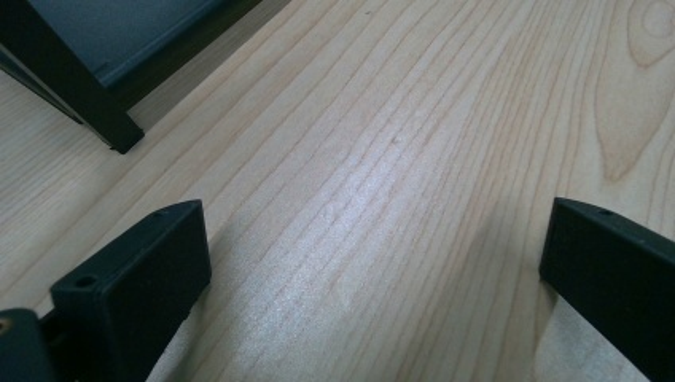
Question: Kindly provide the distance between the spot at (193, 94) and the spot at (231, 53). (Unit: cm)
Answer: About 2.4 centimeters apart.

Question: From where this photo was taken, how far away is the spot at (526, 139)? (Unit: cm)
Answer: The camera is 12.0 centimeters from the spot at (526, 139).

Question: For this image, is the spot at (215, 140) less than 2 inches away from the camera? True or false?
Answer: False.

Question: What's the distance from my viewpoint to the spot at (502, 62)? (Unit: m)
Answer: 0.136 meters or so.

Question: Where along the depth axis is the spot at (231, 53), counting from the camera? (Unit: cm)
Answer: I'd say 13.8 centimeters.

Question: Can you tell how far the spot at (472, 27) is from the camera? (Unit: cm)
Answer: I'd estimate 14.4 centimeters.

